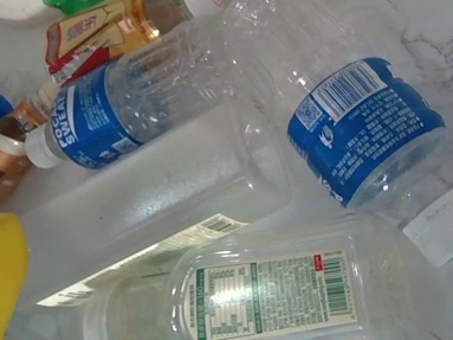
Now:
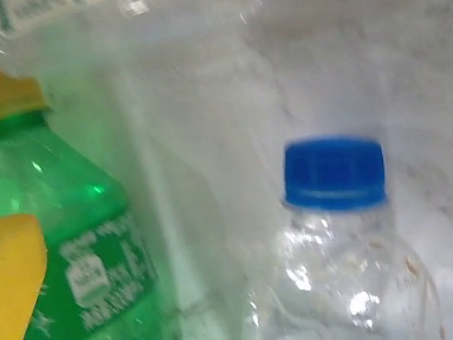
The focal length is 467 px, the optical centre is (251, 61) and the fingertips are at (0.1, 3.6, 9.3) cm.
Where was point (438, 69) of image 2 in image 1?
out of view
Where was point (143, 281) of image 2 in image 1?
out of view
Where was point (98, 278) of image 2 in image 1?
out of view
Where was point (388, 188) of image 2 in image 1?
out of view
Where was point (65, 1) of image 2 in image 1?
[250, 331]
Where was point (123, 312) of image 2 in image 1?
out of view
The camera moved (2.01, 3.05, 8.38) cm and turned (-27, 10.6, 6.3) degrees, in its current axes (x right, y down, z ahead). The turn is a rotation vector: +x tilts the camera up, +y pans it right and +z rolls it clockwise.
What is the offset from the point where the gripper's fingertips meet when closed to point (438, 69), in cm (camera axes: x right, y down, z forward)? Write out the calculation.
Same point in image 1: out of view, so can't triangulate
Depth by eye: about 15.4 cm
Right of the camera = (x - centre x) * depth / focal length = (438 - 251) * 15.4 / 467 = 6.2 cm
Down from the camera = (y - centre y) * depth / focal length = (69 - 61) * 15.4 / 467 = 0.3 cm
From the fingertips = (right, down, depth) - fingertips = (6.2, 0.3, 15.4) - (0.1, 3.6, 9.3) = (6.1, -3.3, 6.1) cm
Would the fingertips close on that exact spot? no
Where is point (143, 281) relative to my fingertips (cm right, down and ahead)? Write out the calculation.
Same point in image 1: out of view, so can't triangulate
Depth by eye: about 16.2 cm
Right of the camera = (x - centre x) * depth / focal length = (143 - 251) * 16.2 / 467 = -3.7 cm
Down from the camera = (y - centre y) * depth / focal length = (281 - 61) * 16.2 / 467 = 7.6 cm
From the fingertips = (right, down, depth) - fingertips = (-3.7, 7.6, 16.2) - (0.1, 3.6, 9.3) = (-3.8, 4.0, 6.9) cm
Would the fingertips close on that exact spot? no
